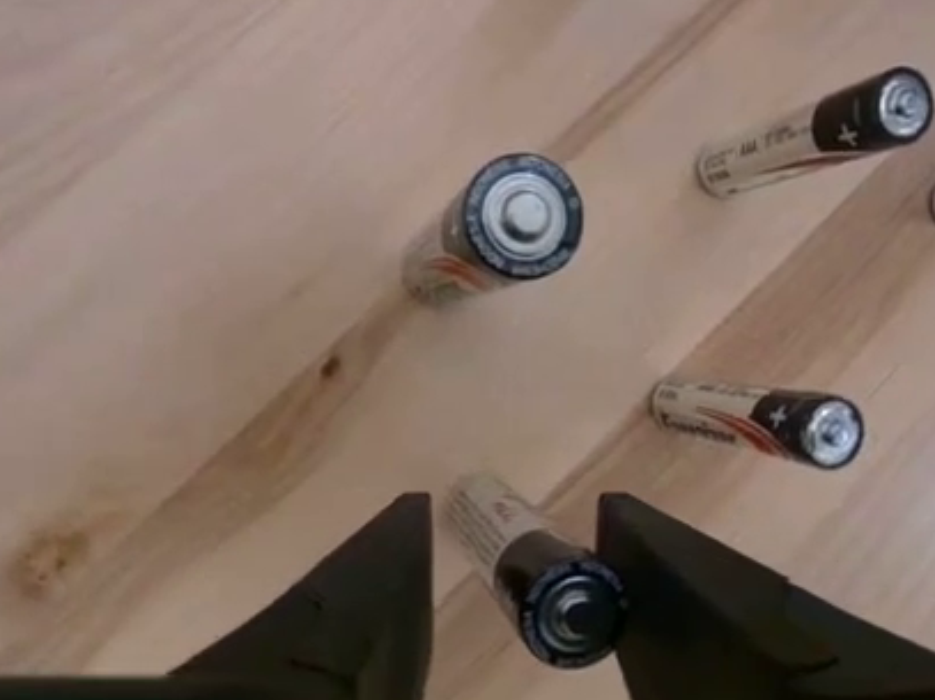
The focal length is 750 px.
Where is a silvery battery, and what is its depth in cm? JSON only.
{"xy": [501, 242], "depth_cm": 8.2}
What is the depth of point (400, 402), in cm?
12.9
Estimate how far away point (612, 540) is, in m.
0.096
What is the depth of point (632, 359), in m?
0.138
